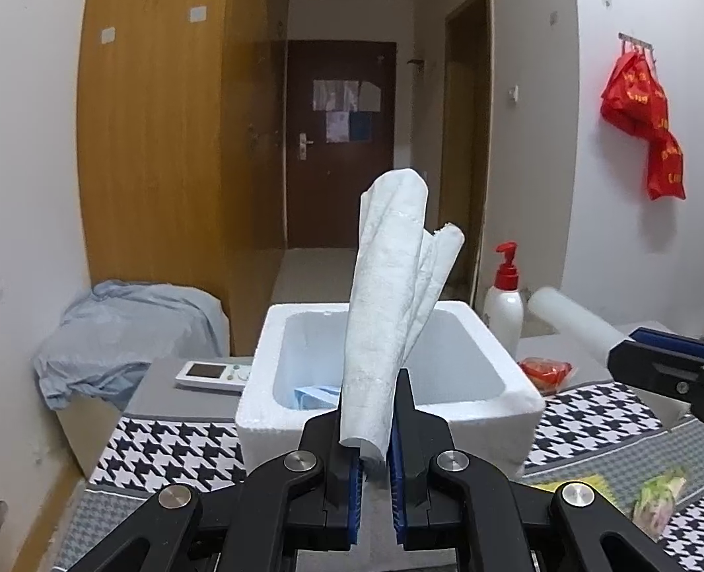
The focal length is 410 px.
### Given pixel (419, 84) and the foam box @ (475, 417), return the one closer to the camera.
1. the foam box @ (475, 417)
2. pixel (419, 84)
1.

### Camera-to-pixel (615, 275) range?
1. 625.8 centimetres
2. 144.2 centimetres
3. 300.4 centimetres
2.

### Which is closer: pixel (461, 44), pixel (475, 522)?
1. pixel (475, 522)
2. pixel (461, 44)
1.

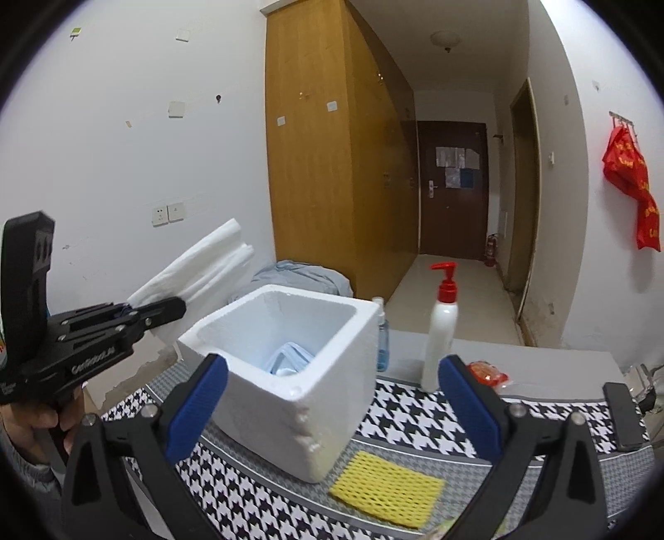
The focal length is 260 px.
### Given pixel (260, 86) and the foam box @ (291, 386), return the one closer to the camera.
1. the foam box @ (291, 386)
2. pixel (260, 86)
1.

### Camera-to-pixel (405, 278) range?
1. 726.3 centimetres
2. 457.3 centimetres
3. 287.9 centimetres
3.

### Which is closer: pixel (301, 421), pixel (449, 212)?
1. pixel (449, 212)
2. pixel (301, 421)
2.

